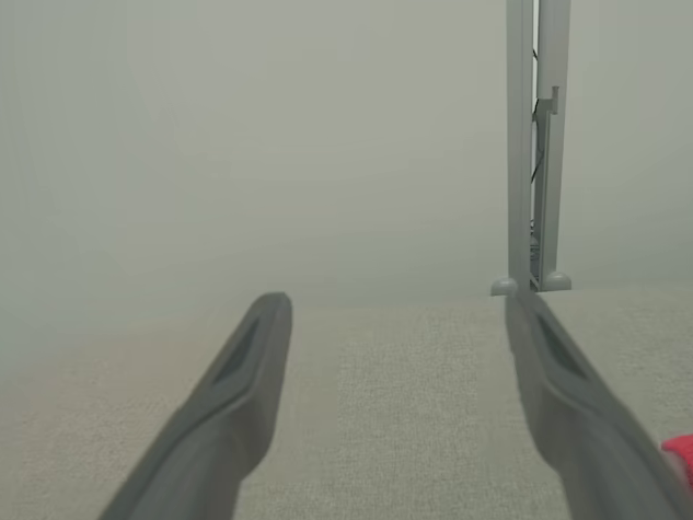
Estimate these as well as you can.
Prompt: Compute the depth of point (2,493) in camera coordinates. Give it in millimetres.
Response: approx. 340 millimetres

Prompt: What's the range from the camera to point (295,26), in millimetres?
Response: approx. 655 millimetres

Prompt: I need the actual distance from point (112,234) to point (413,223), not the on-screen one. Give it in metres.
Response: approx. 0.431 metres

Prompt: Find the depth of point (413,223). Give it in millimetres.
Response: approx. 743 millimetres

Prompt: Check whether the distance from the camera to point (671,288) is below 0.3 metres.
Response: no

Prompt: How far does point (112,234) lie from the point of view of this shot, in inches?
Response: approx. 31.8 inches

